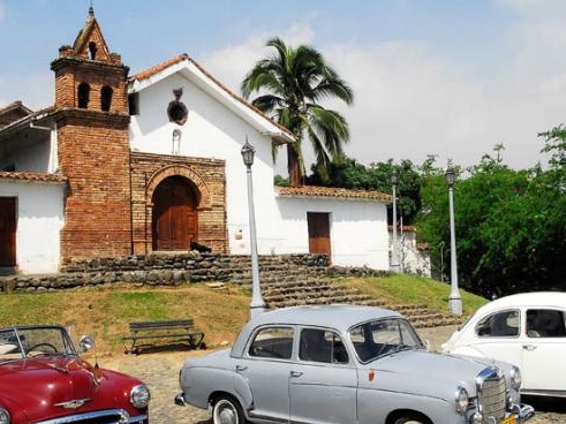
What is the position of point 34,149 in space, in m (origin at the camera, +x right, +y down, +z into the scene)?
(-8.68, -2.18, 24.20)

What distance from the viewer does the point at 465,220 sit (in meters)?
32.2

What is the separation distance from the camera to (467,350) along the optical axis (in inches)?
360

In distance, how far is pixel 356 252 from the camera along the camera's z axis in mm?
28890

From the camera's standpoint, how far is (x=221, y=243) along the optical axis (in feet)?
82.1

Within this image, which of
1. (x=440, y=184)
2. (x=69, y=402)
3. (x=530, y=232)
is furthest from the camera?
(x=440, y=184)

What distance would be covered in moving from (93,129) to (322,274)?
9.35 m

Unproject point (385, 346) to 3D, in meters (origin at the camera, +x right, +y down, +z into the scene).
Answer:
(1.11, 1.46, 7.34)

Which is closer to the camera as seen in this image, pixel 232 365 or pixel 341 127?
pixel 232 365

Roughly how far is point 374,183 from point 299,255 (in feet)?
79.5

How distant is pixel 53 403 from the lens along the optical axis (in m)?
5.87

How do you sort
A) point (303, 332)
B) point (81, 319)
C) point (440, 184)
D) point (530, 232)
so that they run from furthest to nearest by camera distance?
point (440, 184) → point (530, 232) → point (81, 319) → point (303, 332)

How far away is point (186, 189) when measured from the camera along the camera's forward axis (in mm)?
24960

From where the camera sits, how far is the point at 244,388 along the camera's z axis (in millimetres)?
7774

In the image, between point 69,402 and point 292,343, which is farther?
point 292,343

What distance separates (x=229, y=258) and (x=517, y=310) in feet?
50.3

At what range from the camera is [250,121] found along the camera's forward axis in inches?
1041

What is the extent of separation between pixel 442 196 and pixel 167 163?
1512 centimetres

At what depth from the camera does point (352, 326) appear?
7.30m

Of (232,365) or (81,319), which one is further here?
(81,319)

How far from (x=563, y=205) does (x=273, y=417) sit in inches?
884

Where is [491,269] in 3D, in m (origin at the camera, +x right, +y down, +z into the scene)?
(10.02, 2.74, 32.54)

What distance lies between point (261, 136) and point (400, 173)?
23574 millimetres
